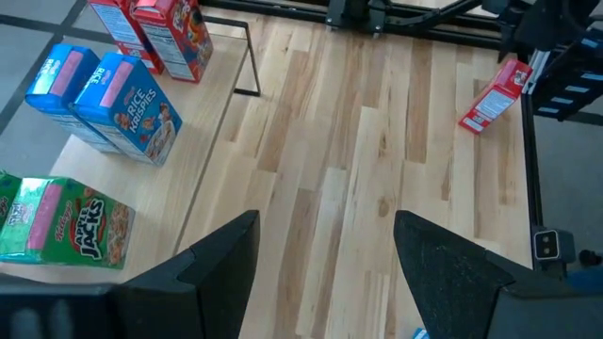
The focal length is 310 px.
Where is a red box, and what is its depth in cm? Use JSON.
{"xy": [495, 94], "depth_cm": 49.2}
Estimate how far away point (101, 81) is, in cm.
30.0
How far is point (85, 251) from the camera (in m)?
0.293
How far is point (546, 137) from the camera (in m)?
1.544
